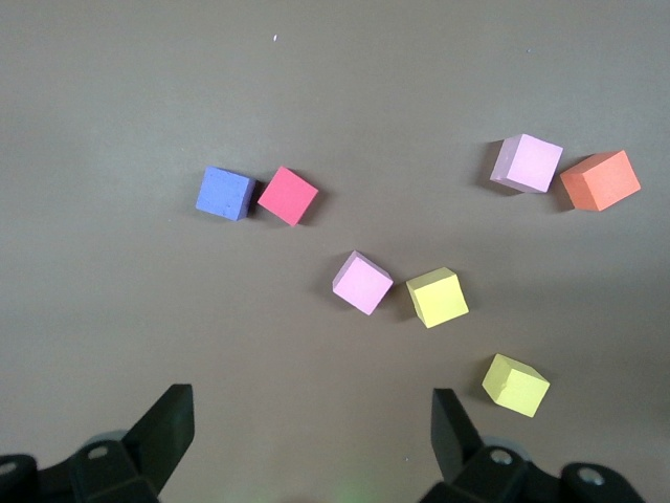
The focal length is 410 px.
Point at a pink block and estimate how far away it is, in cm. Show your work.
Location: (361, 282)
Opposite edges: (341, 269), (382, 297)
Span in the image = sqrt((382 - 341)**2 + (297 - 269)**2) = 50 px
True span ~ 6.9 cm
Depth = focal length * true span / span in the image = 410 * 6.9 / 50 = 56.6 cm
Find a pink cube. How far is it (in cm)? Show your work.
Location: (527, 162)
Opposite edges: (500, 154), (554, 173)
Span in the image = sqrt((554 - 500)**2 + (173 - 154)**2) = 57 px
True span ~ 7.7 cm
Depth = focal length * true span / span in the image = 410 * 7.7 / 57 = 55.4 cm
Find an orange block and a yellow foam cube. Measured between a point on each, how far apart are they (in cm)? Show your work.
Orange block: pixel (603, 178), depth ~ 53.8 cm
Yellow foam cube: pixel (513, 383), depth ~ 58.9 cm
Difference in the image plane ~ 30.5 cm
Depth difference = 58.9 - 53.8 = 5.1 cm
Distance = sqrt(difference in the image plane**2 + depth difference**2) = sqrt(30.5**2 + 5.1**2) = 30.9 cm
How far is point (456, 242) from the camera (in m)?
0.62
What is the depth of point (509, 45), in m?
0.57
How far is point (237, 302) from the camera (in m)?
0.63
